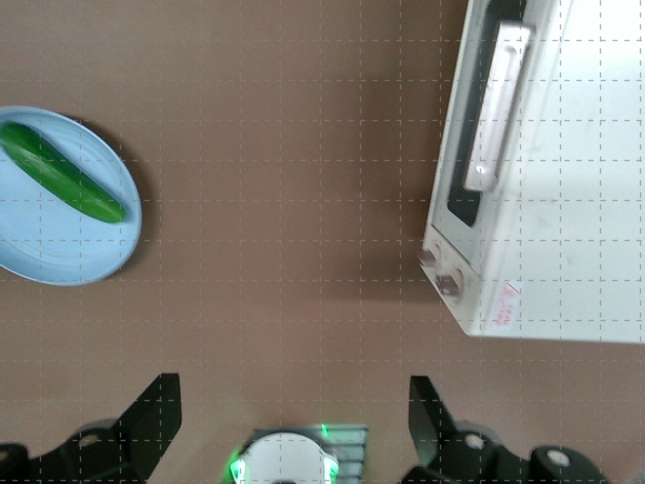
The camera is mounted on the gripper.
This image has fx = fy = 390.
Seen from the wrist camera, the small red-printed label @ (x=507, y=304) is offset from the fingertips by 17.9 centimetres right.
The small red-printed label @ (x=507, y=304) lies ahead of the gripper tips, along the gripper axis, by 20.9 centimetres.
